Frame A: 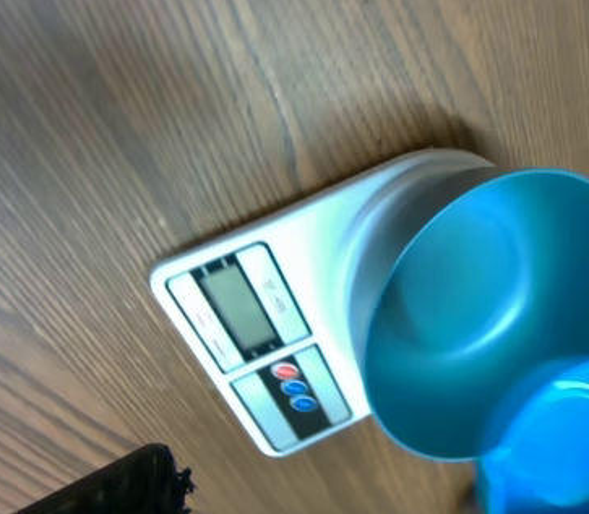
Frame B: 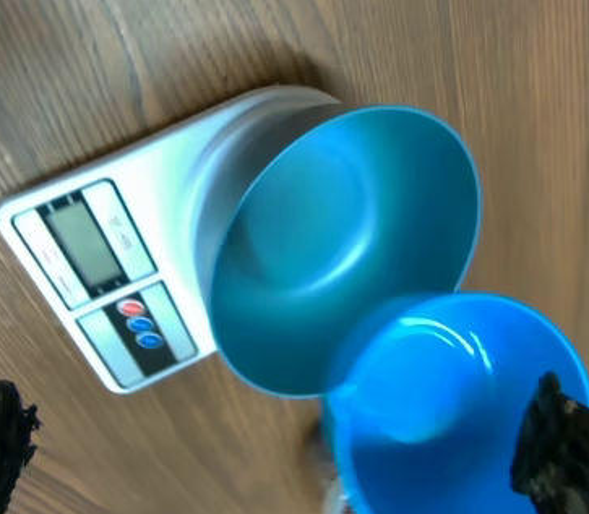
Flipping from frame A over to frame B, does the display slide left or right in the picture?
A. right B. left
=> B
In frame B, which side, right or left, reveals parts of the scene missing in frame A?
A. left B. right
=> B
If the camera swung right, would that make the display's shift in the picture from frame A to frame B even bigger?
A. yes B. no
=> A
